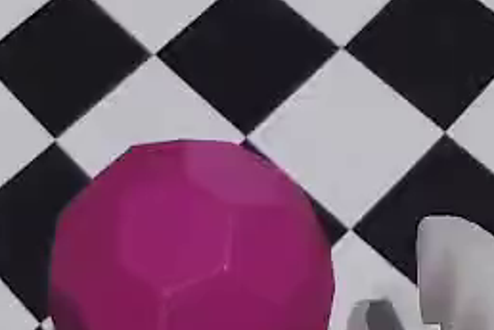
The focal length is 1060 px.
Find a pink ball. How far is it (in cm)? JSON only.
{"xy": [192, 282], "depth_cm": 10.7}
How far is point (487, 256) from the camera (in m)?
0.104
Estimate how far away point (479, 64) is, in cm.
15.7
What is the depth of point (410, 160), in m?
0.149
